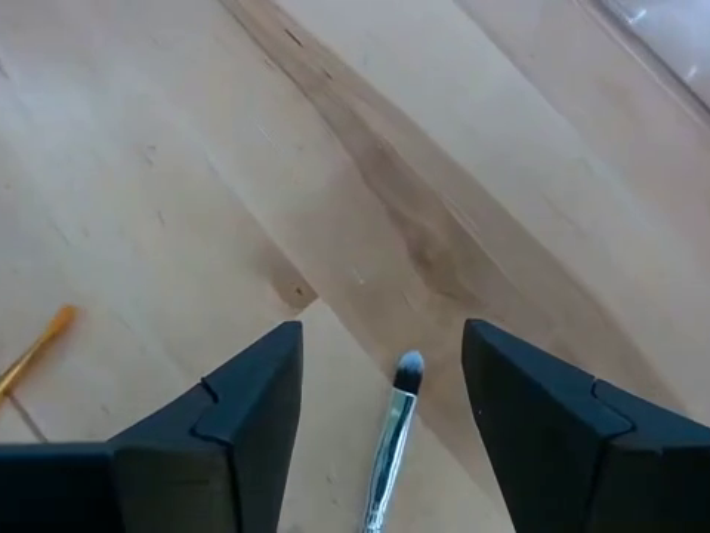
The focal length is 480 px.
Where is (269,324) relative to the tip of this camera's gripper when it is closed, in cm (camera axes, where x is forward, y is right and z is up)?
(2.7, -3.3, 0.1)

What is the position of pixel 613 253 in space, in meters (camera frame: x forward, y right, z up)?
(0.136, 0.073, 0.004)

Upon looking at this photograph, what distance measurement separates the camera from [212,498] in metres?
0.053

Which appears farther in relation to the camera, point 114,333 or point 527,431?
point 114,333

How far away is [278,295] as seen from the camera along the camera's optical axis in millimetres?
137

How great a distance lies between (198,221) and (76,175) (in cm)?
4.1

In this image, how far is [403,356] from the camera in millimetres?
135

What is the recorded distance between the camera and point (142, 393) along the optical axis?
5.32 inches

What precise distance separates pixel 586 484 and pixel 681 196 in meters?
0.107

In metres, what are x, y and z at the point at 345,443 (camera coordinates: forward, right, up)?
(0.133, -0.003, -0.049)

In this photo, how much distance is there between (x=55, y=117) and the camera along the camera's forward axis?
144mm

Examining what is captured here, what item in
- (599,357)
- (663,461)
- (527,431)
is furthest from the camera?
(599,357)

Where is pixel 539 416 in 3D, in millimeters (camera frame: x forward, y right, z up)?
(78, 30, -24)

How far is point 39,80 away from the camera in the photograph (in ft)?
0.477

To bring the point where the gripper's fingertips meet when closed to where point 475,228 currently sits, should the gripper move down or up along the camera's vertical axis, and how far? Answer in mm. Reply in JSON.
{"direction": "up", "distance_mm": 28}

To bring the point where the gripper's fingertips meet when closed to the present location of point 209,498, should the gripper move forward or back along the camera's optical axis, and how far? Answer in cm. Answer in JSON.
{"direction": "back", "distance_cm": 5.7}

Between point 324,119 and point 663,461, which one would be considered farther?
point 324,119

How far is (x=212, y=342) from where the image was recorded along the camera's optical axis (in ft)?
0.447

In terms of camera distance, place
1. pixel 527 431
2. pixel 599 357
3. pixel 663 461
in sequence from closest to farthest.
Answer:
pixel 663 461, pixel 527 431, pixel 599 357

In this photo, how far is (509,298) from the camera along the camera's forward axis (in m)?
0.136

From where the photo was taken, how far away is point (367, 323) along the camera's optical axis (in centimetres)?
13.6

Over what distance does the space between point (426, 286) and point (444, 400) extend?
3.2 cm

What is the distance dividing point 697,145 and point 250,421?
14.6cm

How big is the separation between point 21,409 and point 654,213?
0.189 metres

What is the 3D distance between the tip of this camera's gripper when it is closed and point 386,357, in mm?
26

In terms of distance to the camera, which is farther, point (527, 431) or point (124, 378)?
point (124, 378)

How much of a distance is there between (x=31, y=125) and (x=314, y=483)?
0.444ft
